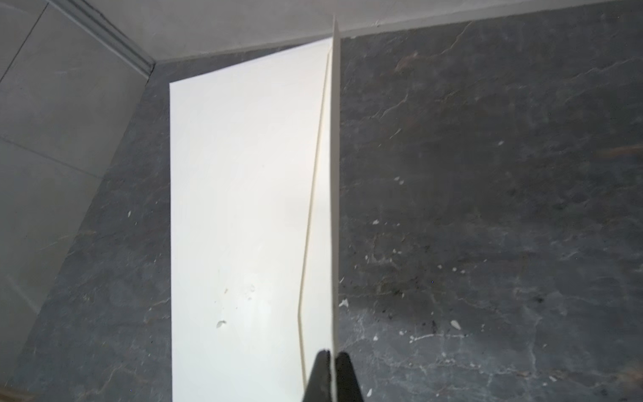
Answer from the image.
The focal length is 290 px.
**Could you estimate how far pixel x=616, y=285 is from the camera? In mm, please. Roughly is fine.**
Its depth is about 214 mm.

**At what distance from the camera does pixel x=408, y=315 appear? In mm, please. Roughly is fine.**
Estimated at 274 mm.

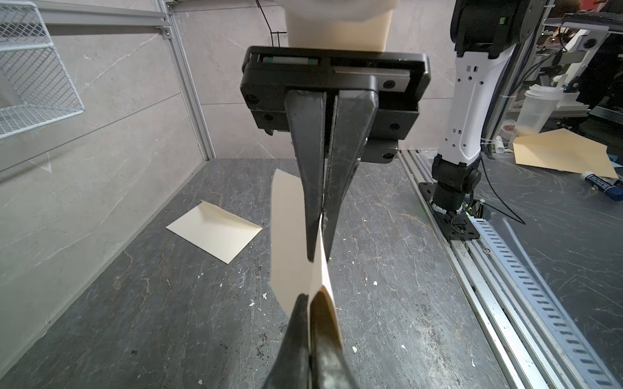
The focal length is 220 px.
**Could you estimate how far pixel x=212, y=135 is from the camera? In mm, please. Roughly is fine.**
Its depth is about 841 mm.

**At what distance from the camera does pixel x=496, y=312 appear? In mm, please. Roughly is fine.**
Estimated at 353 mm.

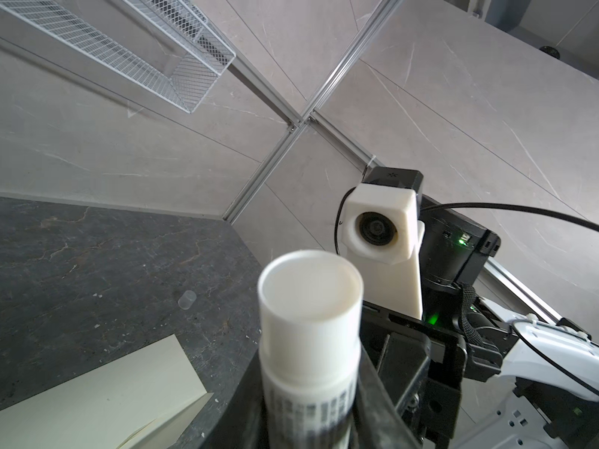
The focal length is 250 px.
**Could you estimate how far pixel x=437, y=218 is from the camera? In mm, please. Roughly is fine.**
Its depth is about 188 mm.

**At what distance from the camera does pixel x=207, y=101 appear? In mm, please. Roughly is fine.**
Estimated at 595 mm.

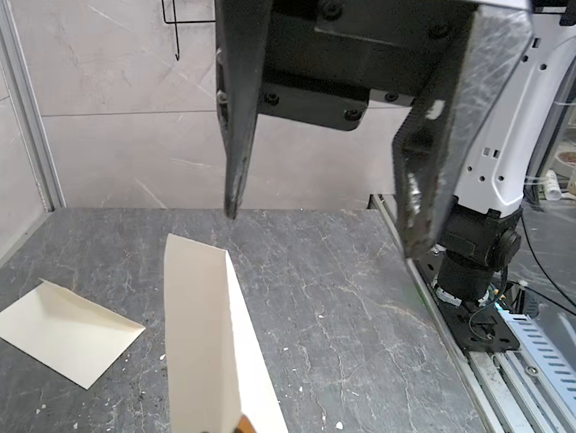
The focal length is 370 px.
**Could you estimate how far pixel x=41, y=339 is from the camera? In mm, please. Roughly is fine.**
Its depth is about 456 mm.

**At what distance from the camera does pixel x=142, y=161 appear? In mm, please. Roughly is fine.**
Estimated at 796 mm.

